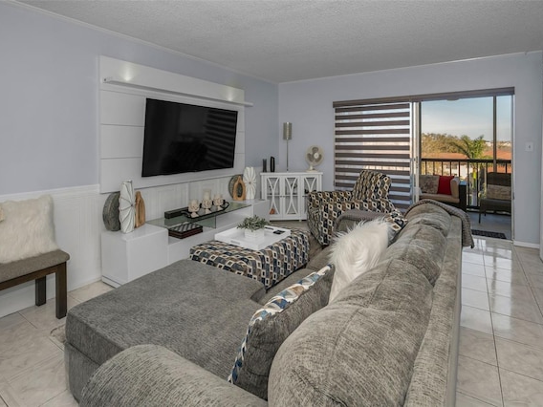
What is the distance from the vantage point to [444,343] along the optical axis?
894 mm

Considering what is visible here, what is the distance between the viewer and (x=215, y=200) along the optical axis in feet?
14.3

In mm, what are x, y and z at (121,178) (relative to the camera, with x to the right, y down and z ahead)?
(-1544, -262, 3606)

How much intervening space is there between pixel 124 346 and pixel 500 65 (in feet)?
17.2

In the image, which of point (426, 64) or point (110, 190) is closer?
point (110, 190)

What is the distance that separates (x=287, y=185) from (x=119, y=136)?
2.93 meters

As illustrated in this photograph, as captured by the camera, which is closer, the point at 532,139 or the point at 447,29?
the point at 447,29

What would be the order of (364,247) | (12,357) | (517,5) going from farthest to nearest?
(517,5) → (12,357) → (364,247)

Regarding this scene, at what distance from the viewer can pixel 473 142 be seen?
716 centimetres

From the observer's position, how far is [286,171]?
631 cm

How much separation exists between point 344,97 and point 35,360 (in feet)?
16.9

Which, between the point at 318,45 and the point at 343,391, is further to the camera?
the point at 318,45

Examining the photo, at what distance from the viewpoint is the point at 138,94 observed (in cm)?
369

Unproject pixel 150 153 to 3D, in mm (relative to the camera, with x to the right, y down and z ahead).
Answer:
(-1303, -541, 3764)

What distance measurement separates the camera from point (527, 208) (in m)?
4.49

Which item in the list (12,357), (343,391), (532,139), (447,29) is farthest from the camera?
(532,139)

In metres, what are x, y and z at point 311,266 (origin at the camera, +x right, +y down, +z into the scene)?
(0.30, 0.47, 2.60)

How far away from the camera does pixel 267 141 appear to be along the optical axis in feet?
19.8

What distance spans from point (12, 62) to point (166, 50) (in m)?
1.66

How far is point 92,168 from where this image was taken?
338 centimetres

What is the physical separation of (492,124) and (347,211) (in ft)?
16.5

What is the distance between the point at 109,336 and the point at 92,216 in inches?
84.9

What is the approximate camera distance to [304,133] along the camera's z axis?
6172 millimetres
